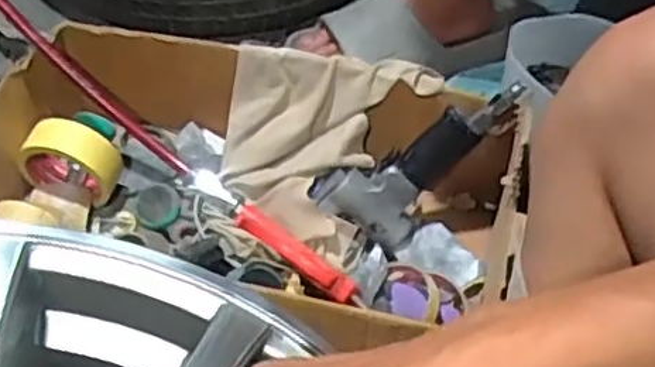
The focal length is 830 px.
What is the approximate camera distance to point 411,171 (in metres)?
0.778

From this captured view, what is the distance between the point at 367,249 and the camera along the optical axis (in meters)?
0.817

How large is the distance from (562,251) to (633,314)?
0.525ft

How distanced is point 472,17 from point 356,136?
0.254 meters

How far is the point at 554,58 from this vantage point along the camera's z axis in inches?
33.54

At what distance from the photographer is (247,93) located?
82.8 centimetres

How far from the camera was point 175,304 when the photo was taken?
402mm

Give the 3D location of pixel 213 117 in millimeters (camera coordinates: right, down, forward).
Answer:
(-125, -72, 904)

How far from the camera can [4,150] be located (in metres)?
0.799

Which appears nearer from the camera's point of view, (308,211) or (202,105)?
(308,211)

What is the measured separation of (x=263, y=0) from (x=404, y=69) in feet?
0.911

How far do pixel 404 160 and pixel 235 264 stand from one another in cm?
18.7

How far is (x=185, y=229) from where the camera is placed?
0.823m

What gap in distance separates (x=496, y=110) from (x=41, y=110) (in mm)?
446

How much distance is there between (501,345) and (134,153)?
25.40 inches

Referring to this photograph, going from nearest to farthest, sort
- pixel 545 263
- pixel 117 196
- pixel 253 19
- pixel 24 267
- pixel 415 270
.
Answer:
pixel 24 267, pixel 545 263, pixel 415 270, pixel 117 196, pixel 253 19

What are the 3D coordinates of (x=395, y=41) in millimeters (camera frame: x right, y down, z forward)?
(88, -183, 1070)

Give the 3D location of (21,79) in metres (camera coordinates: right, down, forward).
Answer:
(-0.297, -0.101, 0.795)

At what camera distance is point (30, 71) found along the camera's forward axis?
0.801 metres

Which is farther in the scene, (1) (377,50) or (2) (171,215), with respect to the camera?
(1) (377,50)

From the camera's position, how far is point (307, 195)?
2.561 feet

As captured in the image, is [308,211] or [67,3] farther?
[67,3]

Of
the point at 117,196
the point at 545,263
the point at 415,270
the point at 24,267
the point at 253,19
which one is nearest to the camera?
the point at 24,267
